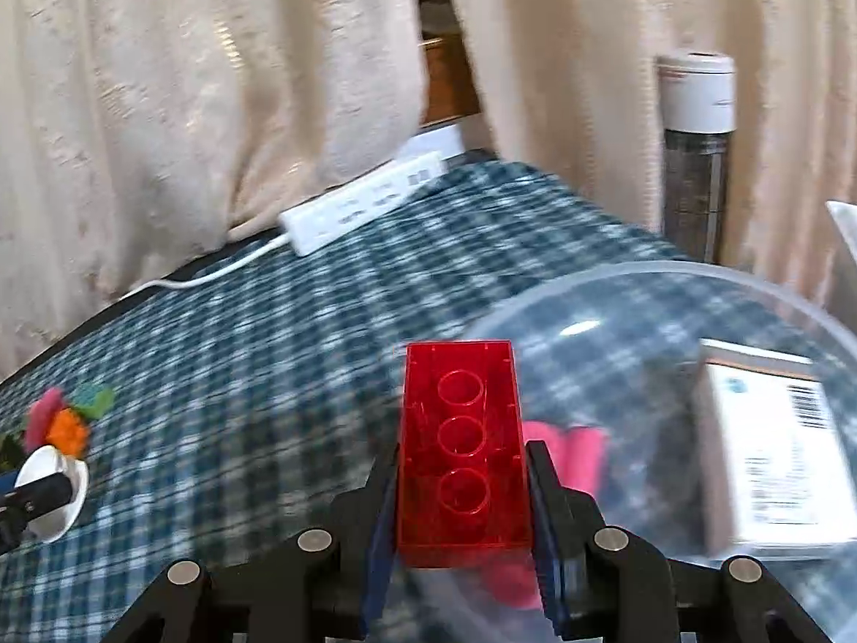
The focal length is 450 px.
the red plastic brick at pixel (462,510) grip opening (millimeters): 31
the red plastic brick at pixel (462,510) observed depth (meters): 0.101
